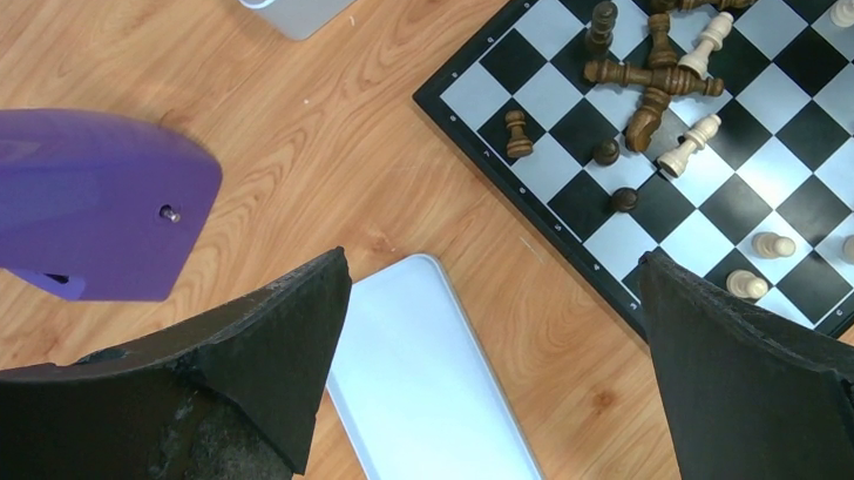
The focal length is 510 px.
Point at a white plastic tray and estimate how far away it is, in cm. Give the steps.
Position in the image: (428, 421)
Edges: (346, 428), (485, 362)
Size in pixels = sqrt((485 - 346)^2 + (428 - 362)^2) = 154 px
Real size: about 10.2 cm
Depth = focal length * real size / size in pixels = 510 * 10.2 / 154 = 33.8 cm
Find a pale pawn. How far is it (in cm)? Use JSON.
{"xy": [714, 33], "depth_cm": 29.6}
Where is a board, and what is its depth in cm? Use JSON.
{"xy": [787, 177], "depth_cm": 29.9}
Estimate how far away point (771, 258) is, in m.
0.295
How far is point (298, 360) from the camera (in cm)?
11.0
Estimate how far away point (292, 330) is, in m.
0.107
